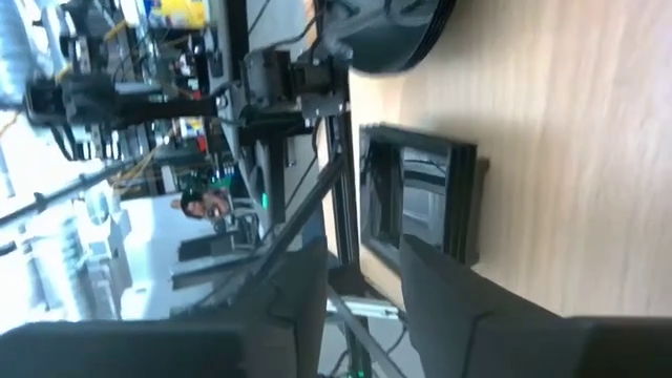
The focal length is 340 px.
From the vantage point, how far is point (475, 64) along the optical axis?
123 mm

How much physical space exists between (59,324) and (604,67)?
119mm

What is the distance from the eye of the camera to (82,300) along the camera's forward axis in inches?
152.80

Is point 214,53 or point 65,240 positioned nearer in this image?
point 214,53

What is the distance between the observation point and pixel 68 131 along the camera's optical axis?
489 millimetres

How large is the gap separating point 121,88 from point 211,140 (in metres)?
3.261

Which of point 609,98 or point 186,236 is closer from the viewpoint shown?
point 609,98

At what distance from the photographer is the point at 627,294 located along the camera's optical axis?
0.297 ft

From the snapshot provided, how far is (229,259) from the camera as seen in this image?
16.705ft

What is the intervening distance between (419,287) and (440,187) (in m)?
0.045

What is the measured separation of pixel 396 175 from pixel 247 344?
129 mm

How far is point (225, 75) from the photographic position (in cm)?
85.9

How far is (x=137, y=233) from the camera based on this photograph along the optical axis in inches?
178.92

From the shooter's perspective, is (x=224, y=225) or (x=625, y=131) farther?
(x=224, y=225)

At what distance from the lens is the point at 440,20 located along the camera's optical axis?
0.104 metres

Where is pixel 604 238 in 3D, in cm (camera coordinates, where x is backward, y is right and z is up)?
(-9.3, 7.5, -1.3)

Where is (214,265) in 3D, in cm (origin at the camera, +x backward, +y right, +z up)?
(-499.5, -173.5, -109.2)

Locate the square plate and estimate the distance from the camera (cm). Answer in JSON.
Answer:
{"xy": [415, 200], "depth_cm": 14.0}
